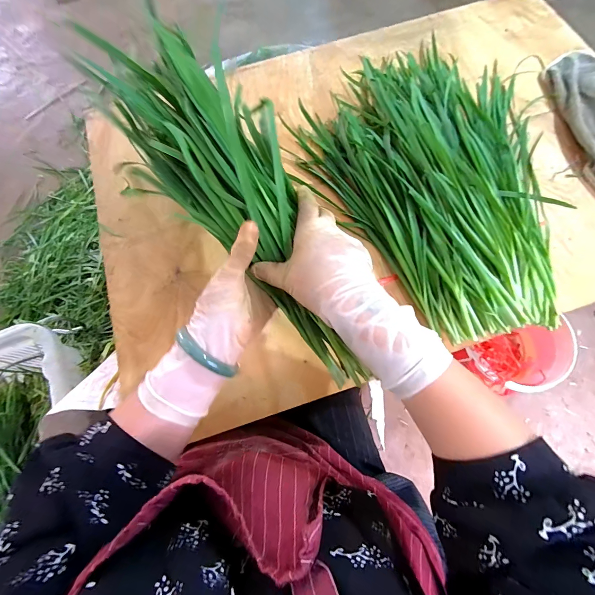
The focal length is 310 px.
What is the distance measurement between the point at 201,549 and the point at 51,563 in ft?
0.31

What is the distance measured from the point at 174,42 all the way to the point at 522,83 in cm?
58.2

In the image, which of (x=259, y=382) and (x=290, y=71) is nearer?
(x=259, y=382)

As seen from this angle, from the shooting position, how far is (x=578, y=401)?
0.90m

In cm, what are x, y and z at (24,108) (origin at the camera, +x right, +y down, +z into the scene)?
(-124.8, -86.1, 134.9)

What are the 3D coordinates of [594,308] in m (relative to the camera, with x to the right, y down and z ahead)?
(0.923, 0.032, 0.978)

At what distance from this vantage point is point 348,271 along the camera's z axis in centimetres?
24.4

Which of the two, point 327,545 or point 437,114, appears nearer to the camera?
point 327,545

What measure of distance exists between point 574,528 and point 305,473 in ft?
0.57

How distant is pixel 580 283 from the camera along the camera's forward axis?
44.9 cm

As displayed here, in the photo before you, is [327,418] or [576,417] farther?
[576,417]

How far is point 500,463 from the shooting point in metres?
0.20

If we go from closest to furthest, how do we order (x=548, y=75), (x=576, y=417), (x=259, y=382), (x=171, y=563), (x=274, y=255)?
1. (x=171, y=563)
2. (x=274, y=255)
3. (x=259, y=382)
4. (x=548, y=75)
5. (x=576, y=417)

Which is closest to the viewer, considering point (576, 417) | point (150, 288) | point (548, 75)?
point (150, 288)

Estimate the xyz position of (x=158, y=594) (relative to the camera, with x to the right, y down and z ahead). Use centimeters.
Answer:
(-8.0, 17.1, 18.0)

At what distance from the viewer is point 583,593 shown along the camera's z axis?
6.38 inches

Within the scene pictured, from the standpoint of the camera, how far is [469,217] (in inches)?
15.98

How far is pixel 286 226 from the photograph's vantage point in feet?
0.94

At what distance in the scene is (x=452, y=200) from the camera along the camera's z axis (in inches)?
16.34

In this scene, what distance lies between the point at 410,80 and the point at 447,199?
26.1 cm

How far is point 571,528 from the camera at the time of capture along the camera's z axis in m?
0.17

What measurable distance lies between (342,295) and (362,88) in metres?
0.50

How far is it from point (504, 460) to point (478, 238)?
0.28 m
